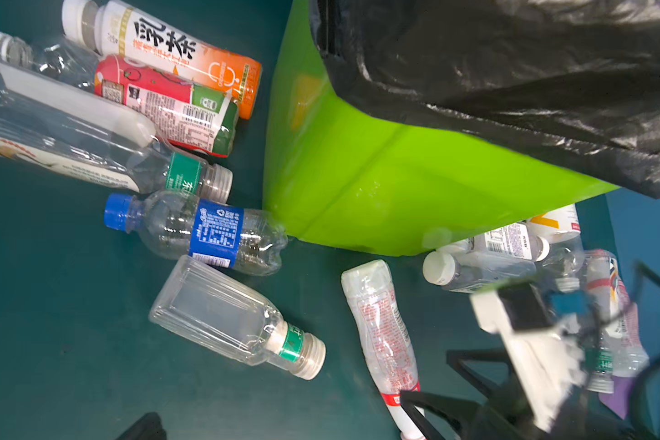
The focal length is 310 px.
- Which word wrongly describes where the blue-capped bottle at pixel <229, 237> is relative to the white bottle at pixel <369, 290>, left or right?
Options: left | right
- right
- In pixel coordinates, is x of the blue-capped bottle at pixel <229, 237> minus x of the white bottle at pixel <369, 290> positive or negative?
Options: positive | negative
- negative
